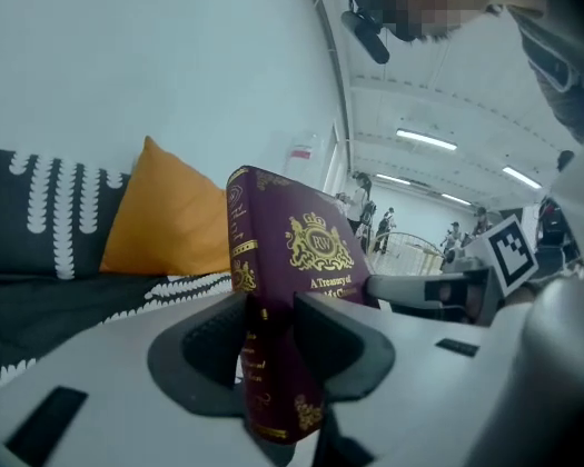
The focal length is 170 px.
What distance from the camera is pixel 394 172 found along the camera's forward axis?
15.697ft

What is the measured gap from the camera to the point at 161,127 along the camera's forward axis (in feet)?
1.305

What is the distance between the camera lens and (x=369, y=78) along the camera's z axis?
69.75 inches

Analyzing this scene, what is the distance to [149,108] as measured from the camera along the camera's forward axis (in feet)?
1.078

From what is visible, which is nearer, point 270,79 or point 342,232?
point 342,232

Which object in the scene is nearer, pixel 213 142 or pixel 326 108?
pixel 213 142

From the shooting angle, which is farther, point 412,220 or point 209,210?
point 412,220

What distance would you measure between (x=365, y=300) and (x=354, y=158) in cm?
562.1

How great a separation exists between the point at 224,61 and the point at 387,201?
6.236m

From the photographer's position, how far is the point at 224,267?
551mm

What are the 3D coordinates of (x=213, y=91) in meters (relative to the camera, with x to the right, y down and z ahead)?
(-0.319, -0.595, 0.507)

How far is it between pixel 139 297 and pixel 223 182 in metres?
0.639

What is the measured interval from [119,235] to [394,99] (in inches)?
136.65

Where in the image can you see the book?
[299, 251]

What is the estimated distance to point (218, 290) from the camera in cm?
44.9

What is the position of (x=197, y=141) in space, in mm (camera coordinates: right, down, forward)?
(-382, -373, 556)

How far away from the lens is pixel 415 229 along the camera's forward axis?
5.094m

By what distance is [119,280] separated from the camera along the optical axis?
0.290 metres
